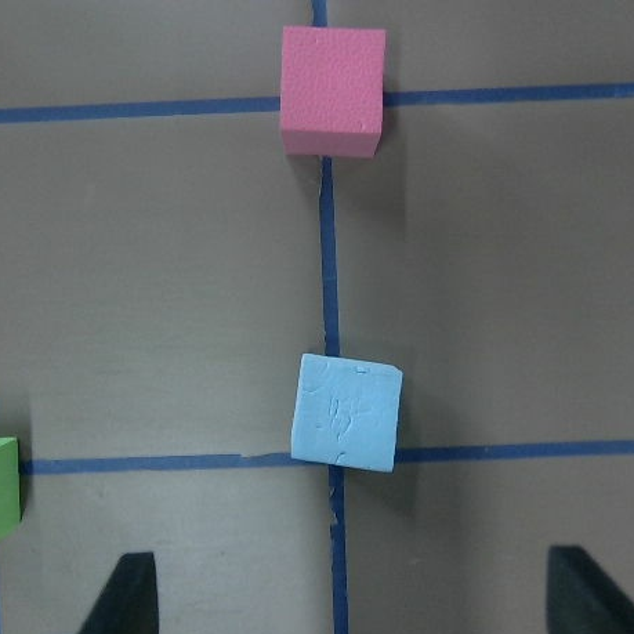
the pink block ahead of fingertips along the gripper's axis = 23 centimeters
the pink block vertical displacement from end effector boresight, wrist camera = up by 19 centimeters
